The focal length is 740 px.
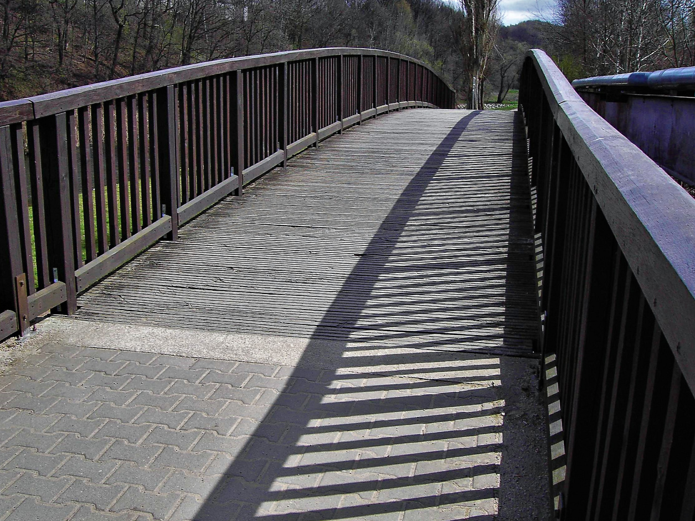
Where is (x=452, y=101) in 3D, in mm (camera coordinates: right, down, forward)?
(4521, -6896, 32352)

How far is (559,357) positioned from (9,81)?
139ft

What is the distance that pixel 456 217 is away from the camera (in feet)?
21.2

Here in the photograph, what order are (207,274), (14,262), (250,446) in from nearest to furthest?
(250,446) < (14,262) < (207,274)

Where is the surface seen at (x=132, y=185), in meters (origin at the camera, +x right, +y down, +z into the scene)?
(-1.54, -0.53, 5.29)

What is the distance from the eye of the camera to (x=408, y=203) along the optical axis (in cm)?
702

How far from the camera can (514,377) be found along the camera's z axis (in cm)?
356

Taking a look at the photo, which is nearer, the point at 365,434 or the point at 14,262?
the point at 365,434

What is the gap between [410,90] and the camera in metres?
18.0

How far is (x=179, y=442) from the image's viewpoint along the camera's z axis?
3004 mm

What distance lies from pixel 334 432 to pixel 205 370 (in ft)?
2.83

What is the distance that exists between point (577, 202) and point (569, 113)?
393mm

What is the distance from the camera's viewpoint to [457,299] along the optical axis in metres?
4.63

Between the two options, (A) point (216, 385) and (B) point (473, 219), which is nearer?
(A) point (216, 385)

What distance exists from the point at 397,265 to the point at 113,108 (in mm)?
2212

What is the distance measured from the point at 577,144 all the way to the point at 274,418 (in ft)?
5.52

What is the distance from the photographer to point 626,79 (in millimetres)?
8848

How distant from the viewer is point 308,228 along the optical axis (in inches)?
248

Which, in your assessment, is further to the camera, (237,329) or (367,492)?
(237,329)

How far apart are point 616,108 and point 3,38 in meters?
41.2

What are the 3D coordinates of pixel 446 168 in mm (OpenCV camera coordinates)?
(1138, -1056, 8589)

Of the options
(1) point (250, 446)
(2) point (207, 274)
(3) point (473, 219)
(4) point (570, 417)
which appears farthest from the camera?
(3) point (473, 219)

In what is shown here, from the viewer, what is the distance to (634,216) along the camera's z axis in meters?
1.39
